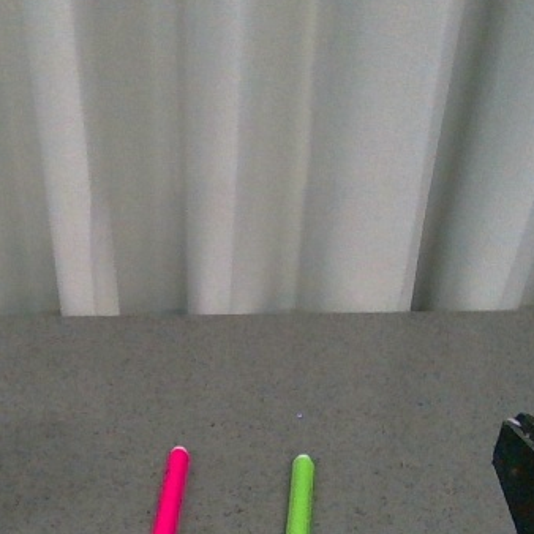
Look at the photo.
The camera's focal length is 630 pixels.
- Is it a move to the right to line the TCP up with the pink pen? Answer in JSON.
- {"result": false}
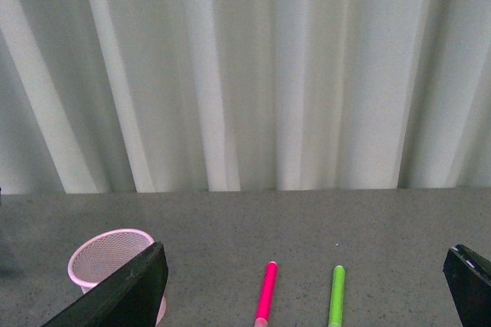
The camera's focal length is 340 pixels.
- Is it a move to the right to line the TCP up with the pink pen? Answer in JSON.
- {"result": false}
